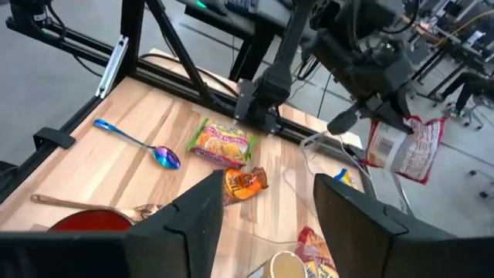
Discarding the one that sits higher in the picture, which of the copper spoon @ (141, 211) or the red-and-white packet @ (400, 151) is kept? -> The copper spoon.
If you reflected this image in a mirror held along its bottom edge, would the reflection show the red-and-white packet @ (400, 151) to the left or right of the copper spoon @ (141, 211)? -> Right.
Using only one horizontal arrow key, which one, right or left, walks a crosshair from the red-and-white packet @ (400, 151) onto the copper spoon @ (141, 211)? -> Left.
